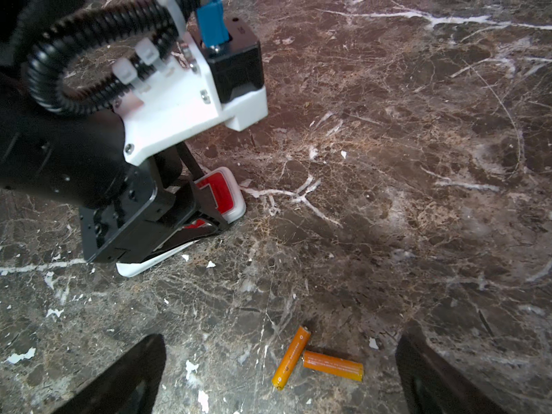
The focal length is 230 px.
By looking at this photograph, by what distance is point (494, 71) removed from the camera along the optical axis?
232 millimetres

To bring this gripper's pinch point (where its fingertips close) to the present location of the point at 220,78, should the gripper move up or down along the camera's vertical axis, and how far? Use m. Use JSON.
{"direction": "up", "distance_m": 0.117}

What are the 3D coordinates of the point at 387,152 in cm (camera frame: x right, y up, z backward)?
(10.7, 4.9, -22.4)

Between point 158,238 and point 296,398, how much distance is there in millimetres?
147

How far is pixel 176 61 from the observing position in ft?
0.400

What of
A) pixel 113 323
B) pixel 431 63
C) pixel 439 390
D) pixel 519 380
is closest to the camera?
pixel 439 390

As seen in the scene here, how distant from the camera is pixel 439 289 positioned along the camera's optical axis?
0.174 metres

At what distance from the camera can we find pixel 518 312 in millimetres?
159

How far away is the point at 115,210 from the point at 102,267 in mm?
147

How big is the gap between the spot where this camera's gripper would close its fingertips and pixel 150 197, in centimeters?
9.4

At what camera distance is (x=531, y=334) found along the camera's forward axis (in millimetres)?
153

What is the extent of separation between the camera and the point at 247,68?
12.8 cm

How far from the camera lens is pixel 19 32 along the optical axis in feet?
0.272

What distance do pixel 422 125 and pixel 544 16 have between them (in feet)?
0.573

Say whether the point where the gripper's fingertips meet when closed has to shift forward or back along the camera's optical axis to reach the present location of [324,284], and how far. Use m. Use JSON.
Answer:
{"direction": "forward", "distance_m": 0.099}

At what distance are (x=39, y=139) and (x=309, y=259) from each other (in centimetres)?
18.0

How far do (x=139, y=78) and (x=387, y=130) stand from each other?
0.212 m

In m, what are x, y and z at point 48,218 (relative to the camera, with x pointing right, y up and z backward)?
(-0.271, -0.013, -0.279)

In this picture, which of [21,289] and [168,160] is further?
[21,289]

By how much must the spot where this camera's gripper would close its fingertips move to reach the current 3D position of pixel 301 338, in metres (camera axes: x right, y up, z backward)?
(0.019, -0.040, -0.080)

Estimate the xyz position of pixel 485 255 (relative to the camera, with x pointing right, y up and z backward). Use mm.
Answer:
(162, -35, -176)

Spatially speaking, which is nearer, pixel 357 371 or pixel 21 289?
pixel 357 371

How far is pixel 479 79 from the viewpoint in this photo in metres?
0.232

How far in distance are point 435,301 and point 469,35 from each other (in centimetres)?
26.9

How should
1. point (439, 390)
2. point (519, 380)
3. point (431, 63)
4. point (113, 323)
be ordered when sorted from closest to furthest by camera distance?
1. point (439, 390)
2. point (519, 380)
3. point (113, 323)
4. point (431, 63)

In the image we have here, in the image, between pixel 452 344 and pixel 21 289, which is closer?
pixel 452 344

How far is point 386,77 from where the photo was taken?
0.839ft
